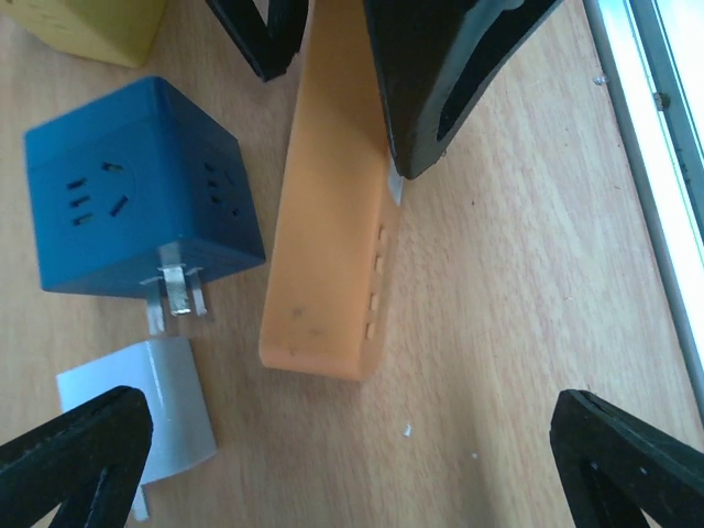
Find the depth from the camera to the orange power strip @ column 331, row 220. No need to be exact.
5 in.
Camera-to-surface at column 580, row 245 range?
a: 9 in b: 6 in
b
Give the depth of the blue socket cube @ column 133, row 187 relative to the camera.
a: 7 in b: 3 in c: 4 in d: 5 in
d
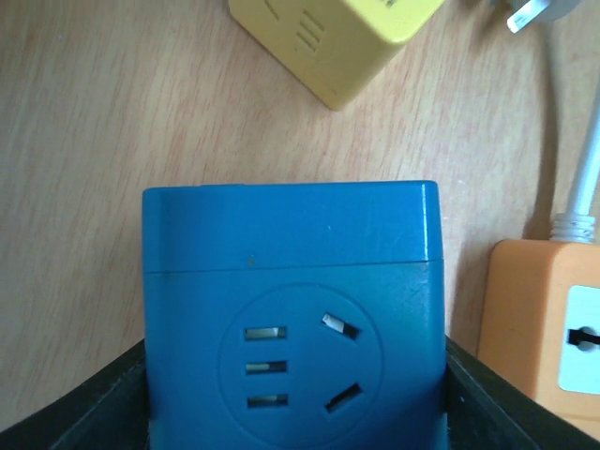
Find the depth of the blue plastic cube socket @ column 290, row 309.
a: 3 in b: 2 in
a
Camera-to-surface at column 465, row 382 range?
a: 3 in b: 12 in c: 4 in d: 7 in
a
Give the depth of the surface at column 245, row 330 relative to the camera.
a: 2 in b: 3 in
b
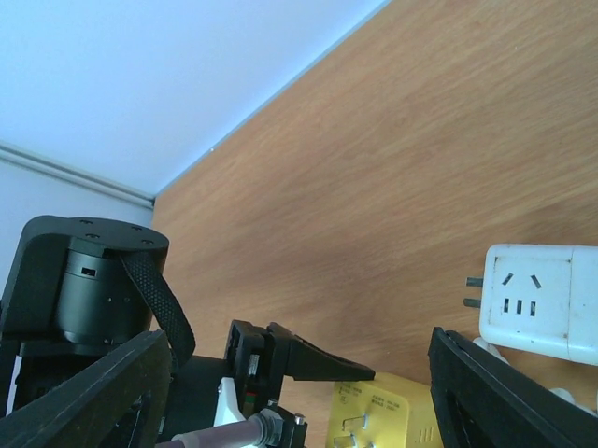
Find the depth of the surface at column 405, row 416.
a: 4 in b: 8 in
b
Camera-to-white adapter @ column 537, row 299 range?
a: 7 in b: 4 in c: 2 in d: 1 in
a
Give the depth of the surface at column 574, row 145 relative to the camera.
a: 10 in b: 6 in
a
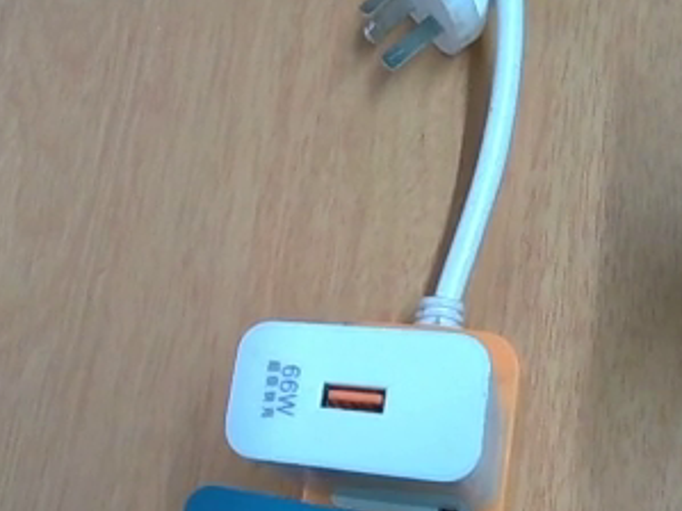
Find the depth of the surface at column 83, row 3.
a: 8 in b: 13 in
b
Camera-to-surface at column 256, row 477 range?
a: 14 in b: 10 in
b
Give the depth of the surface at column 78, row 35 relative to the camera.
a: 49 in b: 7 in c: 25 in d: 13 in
d
